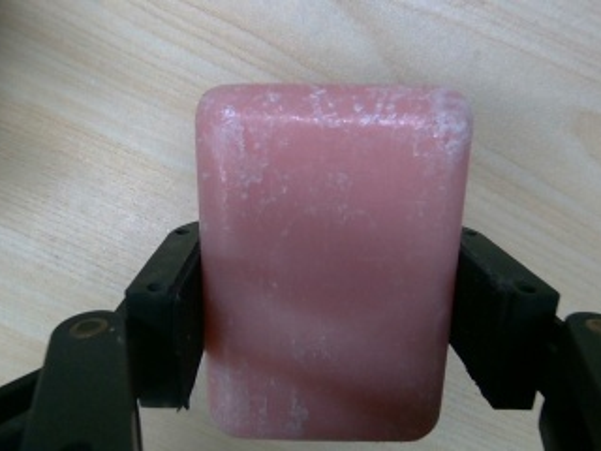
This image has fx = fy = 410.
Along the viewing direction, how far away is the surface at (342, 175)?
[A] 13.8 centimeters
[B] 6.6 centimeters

B

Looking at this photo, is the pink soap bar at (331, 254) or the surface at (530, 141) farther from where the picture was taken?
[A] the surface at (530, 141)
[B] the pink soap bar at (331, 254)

A

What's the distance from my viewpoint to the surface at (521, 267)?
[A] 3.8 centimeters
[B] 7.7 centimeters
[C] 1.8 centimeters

B

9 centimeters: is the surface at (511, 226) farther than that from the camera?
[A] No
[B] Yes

B

